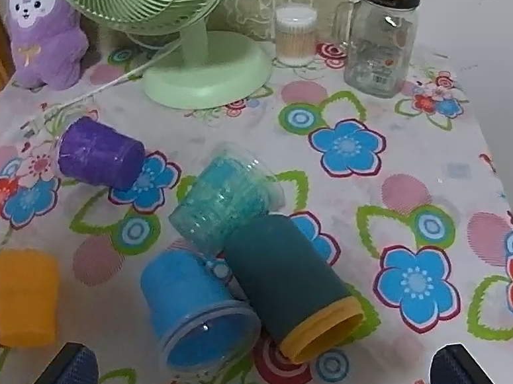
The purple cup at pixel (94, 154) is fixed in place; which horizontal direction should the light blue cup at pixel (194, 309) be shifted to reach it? left
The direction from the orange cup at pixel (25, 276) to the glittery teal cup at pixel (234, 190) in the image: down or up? up
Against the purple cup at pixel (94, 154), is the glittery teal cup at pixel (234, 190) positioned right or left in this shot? right
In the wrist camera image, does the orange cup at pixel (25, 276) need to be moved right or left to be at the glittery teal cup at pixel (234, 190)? right
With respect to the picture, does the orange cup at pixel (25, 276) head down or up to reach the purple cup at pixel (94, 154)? up
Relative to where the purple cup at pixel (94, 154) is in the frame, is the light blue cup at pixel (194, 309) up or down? down
